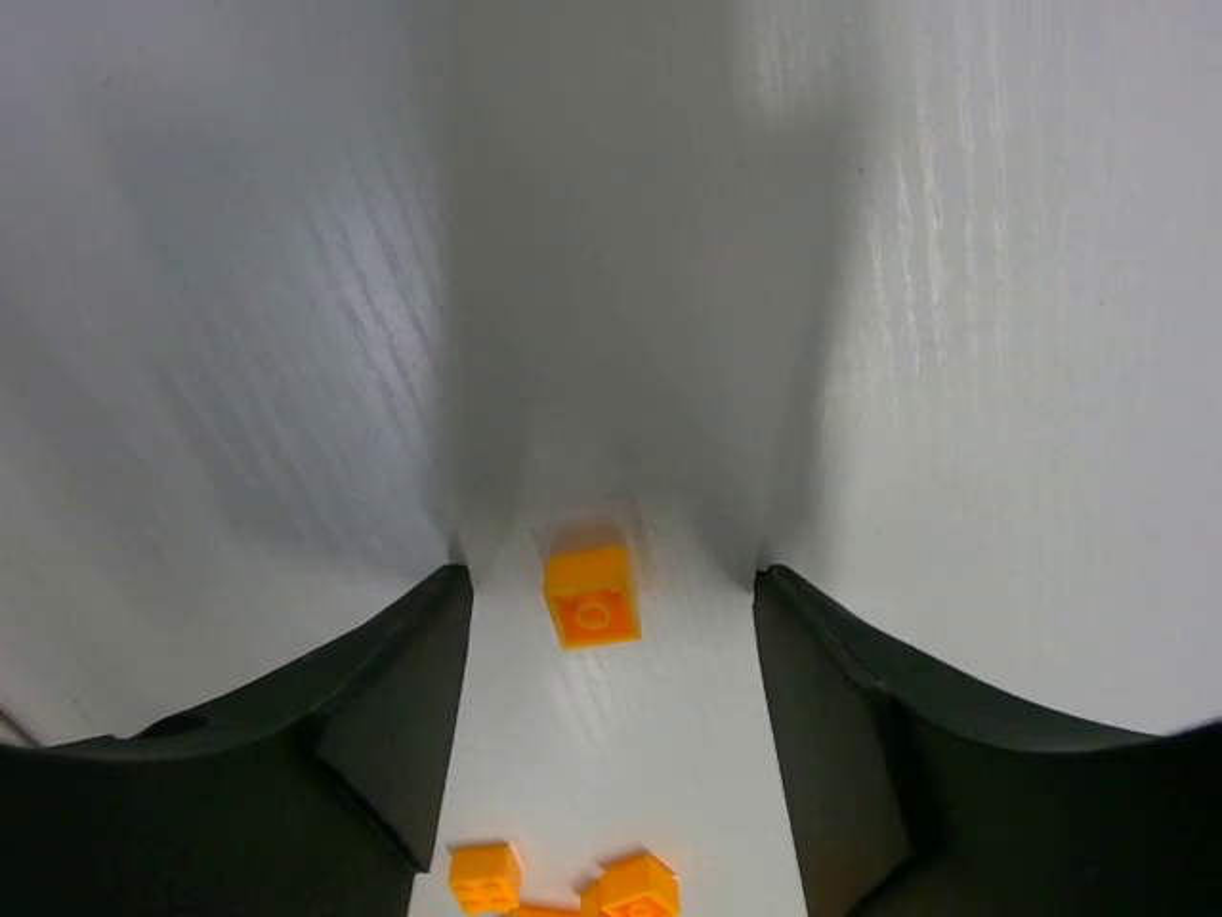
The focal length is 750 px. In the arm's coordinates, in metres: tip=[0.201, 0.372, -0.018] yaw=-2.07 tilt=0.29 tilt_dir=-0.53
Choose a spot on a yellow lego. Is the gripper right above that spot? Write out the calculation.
Yellow lego: at (485, 874)
Where the gripper would land: (610, 577)
Error right in the image ≈ -0.034 m
Error up in the image ≈ -0.098 m
Image right, in the arm's axes = (cos(yaw), sin(yaw)) = (cos(-2.07), sin(-2.07)) = (-0.479, -0.878)
Image up, in the arm's axes = (-sin(yaw), cos(yaw)) = (0.878, -0.479)
Move = error right * image right + error up * image up = -0.034 * (-0.479, -0.878) + (-0.098) * (0.878, -0.479) = (-0.070, 0.077) m
Goal = tip + move = (0.201, 0.372) + (-0.070, 0.077) = (0.131, 0.449) m
Distance to move = sqrt((-0.070)^2 + 0.077^2) = 0.104 m
Lined up (within 0.02 m)? 0.104 >= 0.02, so no
